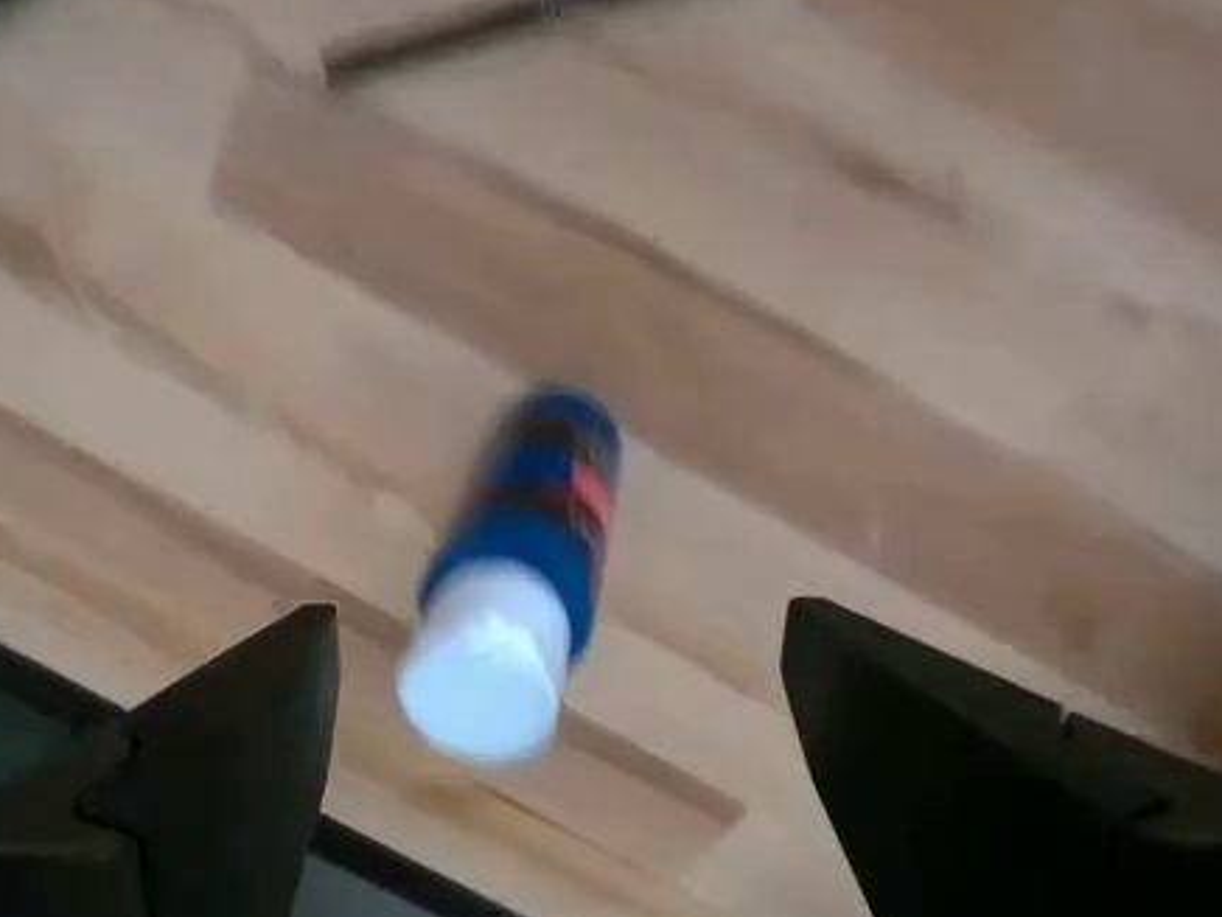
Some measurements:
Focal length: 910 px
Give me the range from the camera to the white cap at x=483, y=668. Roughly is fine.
Approx. 15 cm

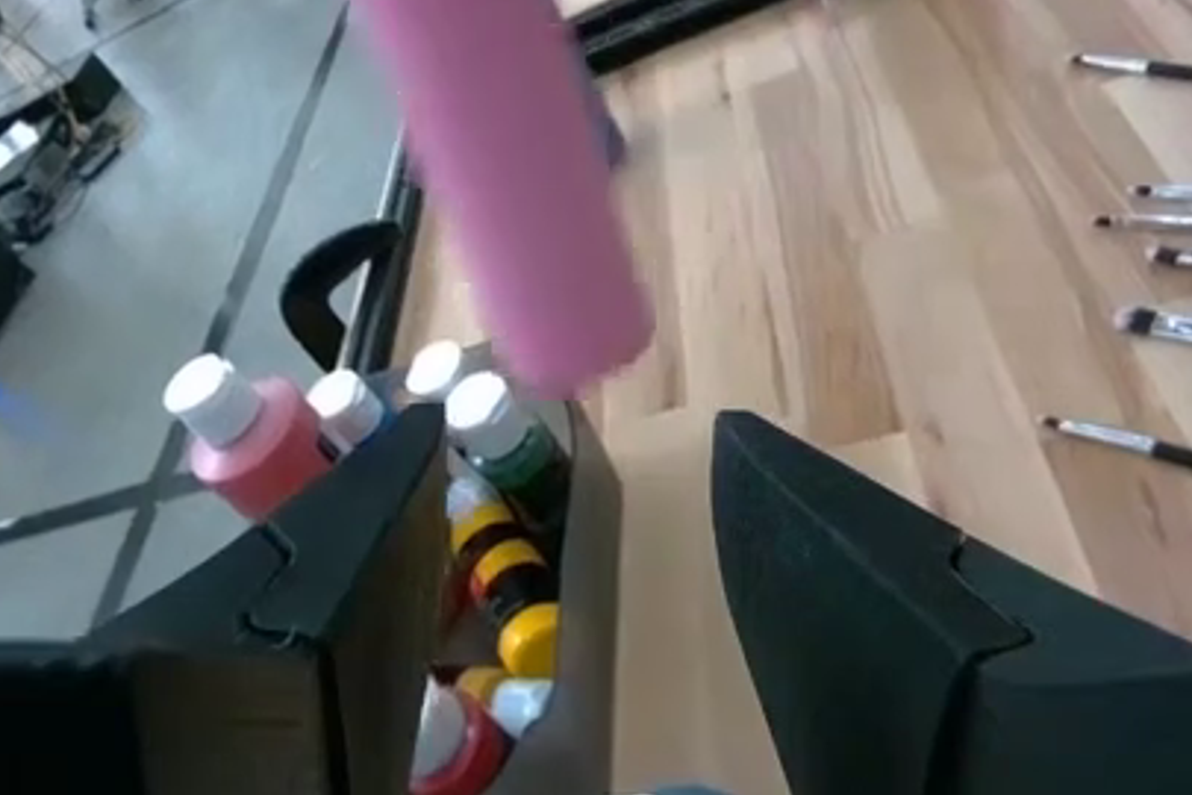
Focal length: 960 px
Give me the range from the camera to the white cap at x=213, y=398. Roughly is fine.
Approx. 35 cm

